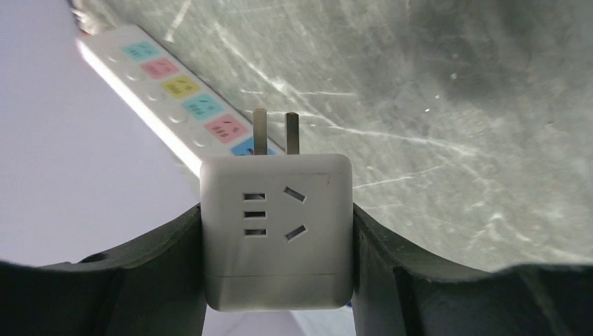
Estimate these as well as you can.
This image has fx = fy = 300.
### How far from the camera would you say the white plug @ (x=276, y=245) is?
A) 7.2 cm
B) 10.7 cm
B

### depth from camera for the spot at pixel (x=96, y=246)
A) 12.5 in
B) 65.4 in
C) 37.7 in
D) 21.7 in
D

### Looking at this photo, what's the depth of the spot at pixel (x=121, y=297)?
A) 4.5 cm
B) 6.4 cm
B

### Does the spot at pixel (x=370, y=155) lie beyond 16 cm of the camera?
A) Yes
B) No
A

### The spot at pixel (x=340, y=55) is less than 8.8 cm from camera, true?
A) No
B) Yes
A

